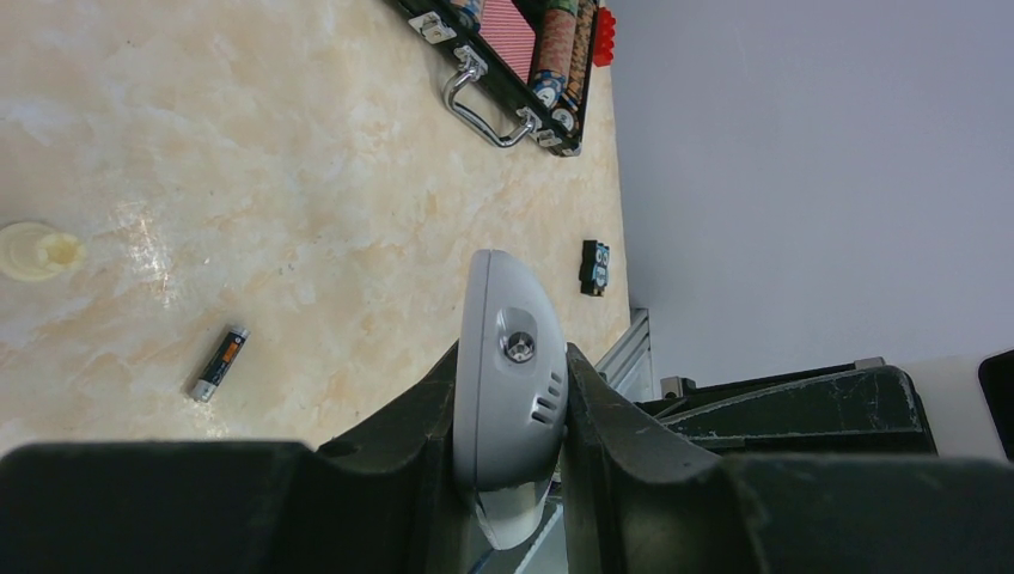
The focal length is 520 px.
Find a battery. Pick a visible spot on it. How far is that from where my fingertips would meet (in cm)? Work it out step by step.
Where the fingertips would meet: pixel (515, 354), depth ≈ 14.9 cm
Battery: pixel (213, 373), depth ≈ 27.1 cm
Ahead = object depth - fingertip depth = 27.1 - 14.9 = 12.2 cm
Right of the fingertips ≈ -16.0 cm
Down from the fingertips ≈ 2.6 cm
Straight-line distance = √(ahead² + right² + down²) = √(12.2² + (-16.0)² + 2.6²) = 20.3 cm
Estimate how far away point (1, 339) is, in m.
0.206
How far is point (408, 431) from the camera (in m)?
0.082
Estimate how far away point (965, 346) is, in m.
0.650
